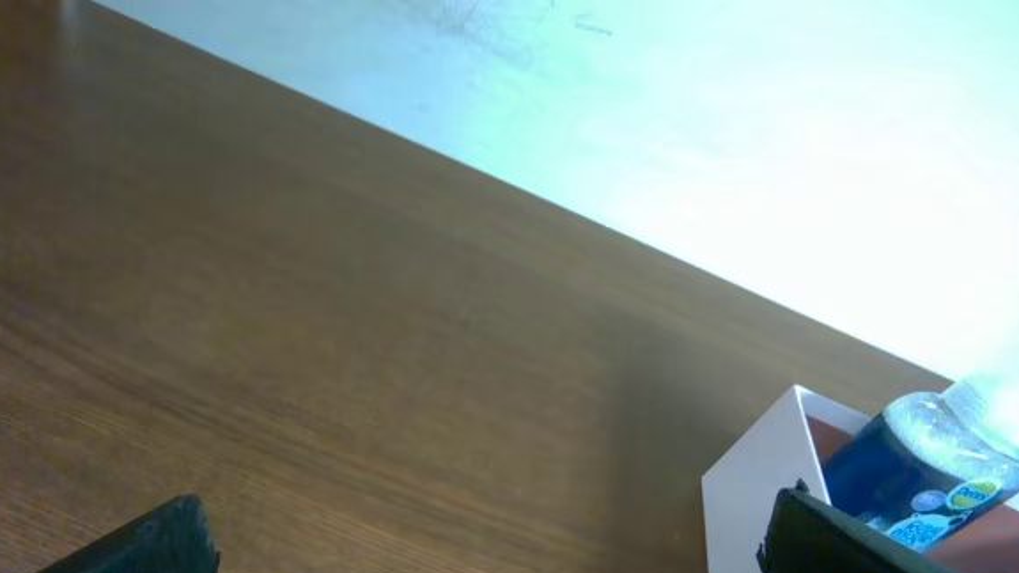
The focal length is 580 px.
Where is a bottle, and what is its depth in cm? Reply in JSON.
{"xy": [936, 462], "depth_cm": 26.6}
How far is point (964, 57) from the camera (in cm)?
47.9
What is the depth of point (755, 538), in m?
0.290
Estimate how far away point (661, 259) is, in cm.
61.1
